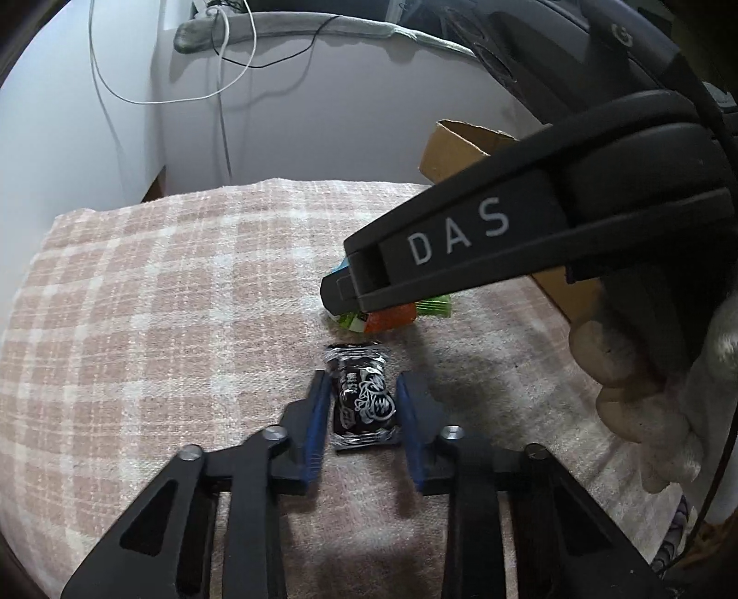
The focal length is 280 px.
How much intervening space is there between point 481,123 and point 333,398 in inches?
28.75

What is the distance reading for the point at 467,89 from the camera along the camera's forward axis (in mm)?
477

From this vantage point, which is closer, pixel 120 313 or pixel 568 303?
pixel 120 313

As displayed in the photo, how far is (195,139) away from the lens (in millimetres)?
430

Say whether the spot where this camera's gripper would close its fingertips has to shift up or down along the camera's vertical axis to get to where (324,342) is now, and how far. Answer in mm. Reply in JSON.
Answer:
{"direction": "up", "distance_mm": 18}

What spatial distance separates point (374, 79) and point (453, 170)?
1.320 feet

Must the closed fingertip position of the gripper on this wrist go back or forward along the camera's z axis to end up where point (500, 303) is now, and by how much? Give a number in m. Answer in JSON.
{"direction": "forward", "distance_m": 0.038}

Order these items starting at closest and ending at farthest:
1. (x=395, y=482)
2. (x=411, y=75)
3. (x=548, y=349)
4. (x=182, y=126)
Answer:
(x=395, y=482), (x=548, y=349), (x=182, y=126), (x=411, y=75)

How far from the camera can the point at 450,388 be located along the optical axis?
0.13 meters

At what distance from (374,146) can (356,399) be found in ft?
1.99

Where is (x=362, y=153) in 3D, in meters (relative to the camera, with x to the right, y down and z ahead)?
(-0.003, -0.344, 0.572)

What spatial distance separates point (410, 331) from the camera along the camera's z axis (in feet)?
0.47

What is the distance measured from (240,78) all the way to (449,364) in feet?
1.90

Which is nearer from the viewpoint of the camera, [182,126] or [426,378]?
[426,378]

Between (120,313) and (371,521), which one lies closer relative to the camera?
(371,521)

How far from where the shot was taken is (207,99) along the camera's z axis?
37.3 cm

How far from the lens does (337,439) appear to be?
0.10m

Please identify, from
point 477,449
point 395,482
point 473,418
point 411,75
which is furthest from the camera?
point 411,75

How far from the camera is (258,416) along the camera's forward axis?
10.3 cm

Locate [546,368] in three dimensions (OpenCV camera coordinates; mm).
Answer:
(112, 38, 145)

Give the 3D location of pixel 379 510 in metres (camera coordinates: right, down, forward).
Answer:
(0.006, 0.078, 0.088)

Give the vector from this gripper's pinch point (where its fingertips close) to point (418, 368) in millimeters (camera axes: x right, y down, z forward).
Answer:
(26, -5, 0)

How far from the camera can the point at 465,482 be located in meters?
0.06

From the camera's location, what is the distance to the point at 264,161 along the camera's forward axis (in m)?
0.53

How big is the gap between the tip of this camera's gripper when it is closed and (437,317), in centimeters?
5.4

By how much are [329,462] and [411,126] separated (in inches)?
25.66

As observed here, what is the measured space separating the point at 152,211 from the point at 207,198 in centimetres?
4.5
